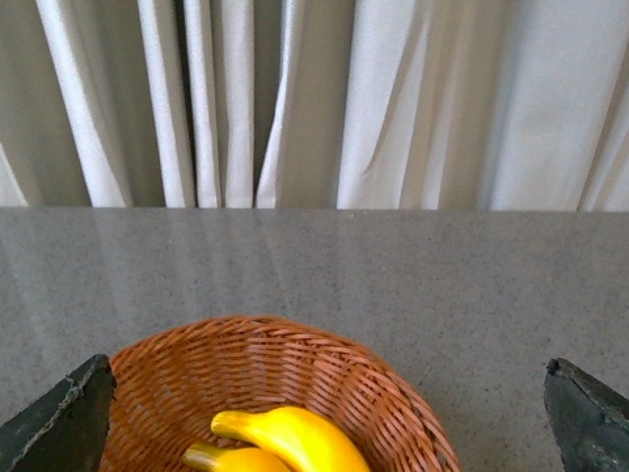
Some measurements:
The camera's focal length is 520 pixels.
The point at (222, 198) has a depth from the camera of 64.4 cm.
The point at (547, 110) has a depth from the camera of 56.2 cm.
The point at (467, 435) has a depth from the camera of 36.2 cm.
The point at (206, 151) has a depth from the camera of 59.8 cm.
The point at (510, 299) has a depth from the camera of 49.7 cm.
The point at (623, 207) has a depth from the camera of 63.2 cm.
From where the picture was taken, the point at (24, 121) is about 61.8 cm away.
